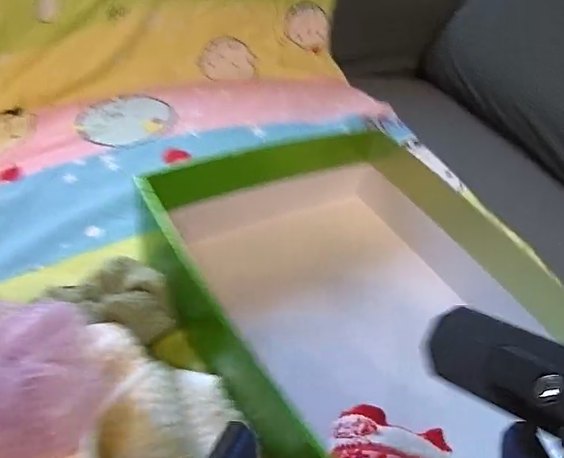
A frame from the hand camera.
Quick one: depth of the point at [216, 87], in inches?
20.4 in.
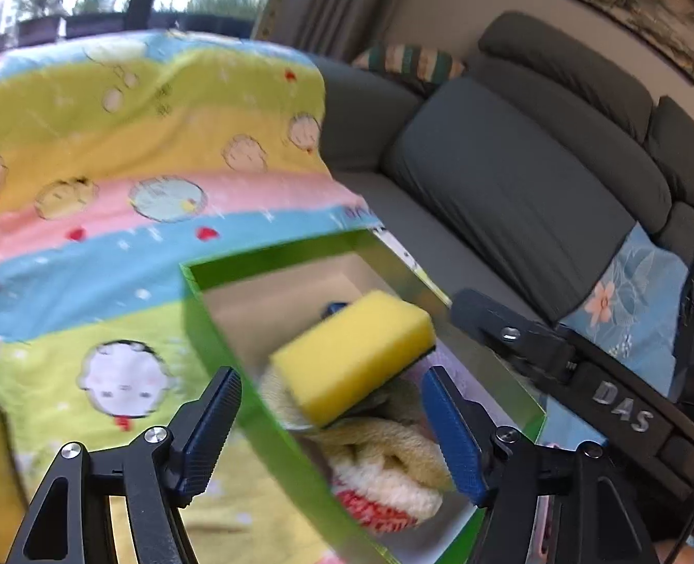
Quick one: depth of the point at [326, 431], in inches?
6.9 in.
